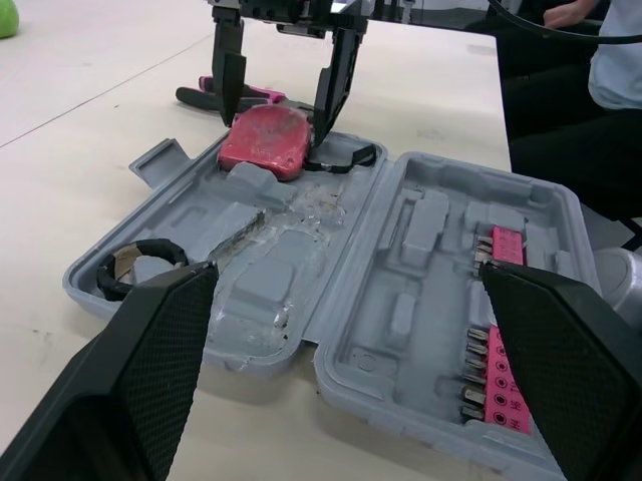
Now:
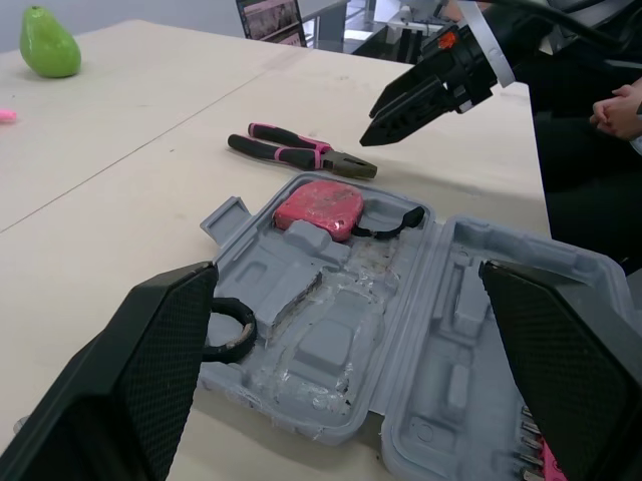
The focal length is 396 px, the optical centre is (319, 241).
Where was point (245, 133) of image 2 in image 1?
[195, 87]
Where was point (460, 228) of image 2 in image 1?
[413, 165]
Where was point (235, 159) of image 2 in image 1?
[183, 113]
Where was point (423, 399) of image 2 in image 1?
[365, 328]
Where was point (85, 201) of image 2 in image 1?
[15, 158]
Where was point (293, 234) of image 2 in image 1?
[235, 178]
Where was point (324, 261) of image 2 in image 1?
[268, 202]
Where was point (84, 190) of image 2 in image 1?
[15, 147]
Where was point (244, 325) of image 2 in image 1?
[174, 264]
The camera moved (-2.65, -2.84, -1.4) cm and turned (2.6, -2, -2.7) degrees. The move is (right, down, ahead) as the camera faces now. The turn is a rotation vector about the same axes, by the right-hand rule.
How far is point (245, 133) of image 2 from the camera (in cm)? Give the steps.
Match in image 1: (195, 87)
Lens distortion: small
Corrected for the turn = (195, 87) rotated by (-2.6, 2, 2.7) degrees = (219, 104)
Parallax in y = 104 − 133 = -29 px
Pixels from centre = 104 − 241 = -137 px
Depth = (focal length × move down − pixels from centre × move ahead) ÷ parallax = (396 × (-2.84) − (-137) × (-1.4)) ÷ (-29) = (-1124.64 − 191.8) ÷ (-29) = -1316.44 ÷ (-29) = 45.4 cm
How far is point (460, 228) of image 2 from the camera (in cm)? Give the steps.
Match in image 1: (413, 165)
Lens distortion: small
Corrected for the turn = (413, 165) rotated by (-2.6, 2, 2.7) degrees = (430, 188)
Parallax in y = 188 − 228 = -40 px
Pixels from centre = 188 − 241 = -53 px
Depth = (focal length × move down − pixels from centre × move ahead) ÷ parallax = (396 × (-2.84) − (-53) × (-1.4)) ÷ (-40) = (-1124.64 − 74.2) ÷ (-40) = -1198.84 ÷ (-40) = 30.0 cm
